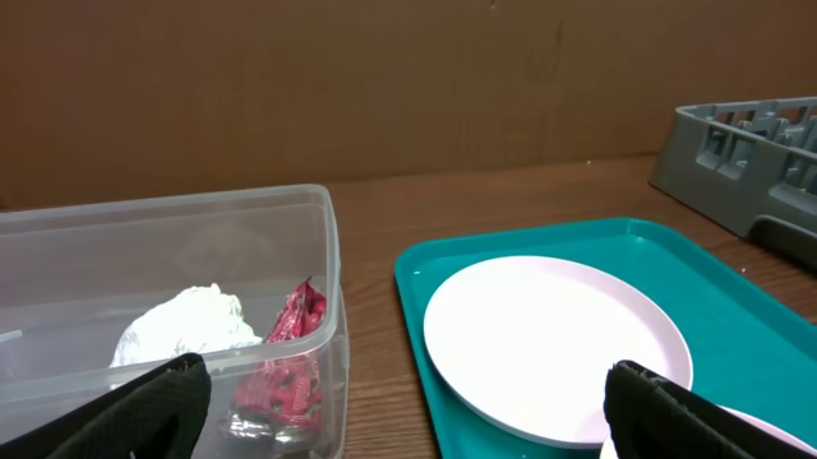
forward distance from the jaw tips along the tool axis to the large white round plate at 534,319:
20.4 cm
lateral gap from the gripper to the teal plastic tray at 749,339:
26.5 cm right
the large white round plate at 534,319 left-right relation to gripper:
right
the teal plastic tray forward offset from the gripper tips along the tool axis:
17.9 cm
